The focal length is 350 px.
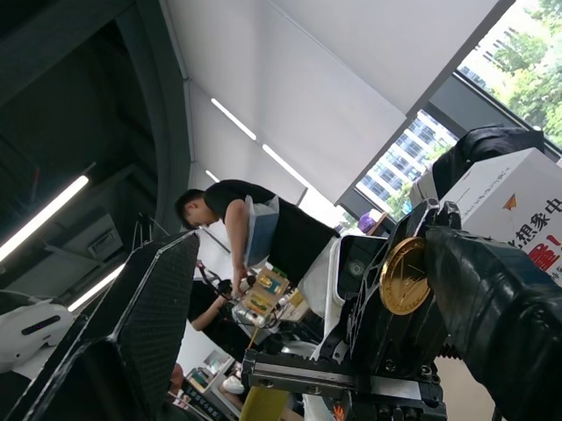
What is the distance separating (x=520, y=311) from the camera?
6.4cm

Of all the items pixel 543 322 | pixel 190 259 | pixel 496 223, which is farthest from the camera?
pixel 496 223

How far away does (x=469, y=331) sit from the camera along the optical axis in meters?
0.077

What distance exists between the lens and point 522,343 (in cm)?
6.5

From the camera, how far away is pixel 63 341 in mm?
61

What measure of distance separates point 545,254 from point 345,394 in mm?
200

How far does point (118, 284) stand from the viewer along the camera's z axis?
7.0 centimetres

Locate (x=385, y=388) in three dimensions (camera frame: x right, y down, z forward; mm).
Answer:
(40, 65, 128)

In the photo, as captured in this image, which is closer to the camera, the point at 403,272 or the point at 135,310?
the point at 135,310

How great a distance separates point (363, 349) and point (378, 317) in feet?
0.058

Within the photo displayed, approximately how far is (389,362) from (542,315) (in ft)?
0.247

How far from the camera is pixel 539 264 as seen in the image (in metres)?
0.242

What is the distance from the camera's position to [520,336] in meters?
0.065

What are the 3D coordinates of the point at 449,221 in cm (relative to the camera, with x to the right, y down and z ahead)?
(5.4, 0.3, 10.7)

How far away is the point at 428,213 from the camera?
107 millimetres

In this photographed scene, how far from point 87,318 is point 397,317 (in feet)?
0.301

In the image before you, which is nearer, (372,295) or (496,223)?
(372,295)

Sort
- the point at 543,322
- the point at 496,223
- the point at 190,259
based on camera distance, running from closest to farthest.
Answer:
the point at 543,322
the point at 190,259
the point at 496,223

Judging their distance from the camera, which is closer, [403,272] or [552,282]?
[552,282]

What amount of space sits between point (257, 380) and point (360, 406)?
0.039m

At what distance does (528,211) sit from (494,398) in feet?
0.726

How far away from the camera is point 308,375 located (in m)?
0.133

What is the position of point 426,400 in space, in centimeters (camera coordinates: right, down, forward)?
(5.6, 6.9, 12.7)
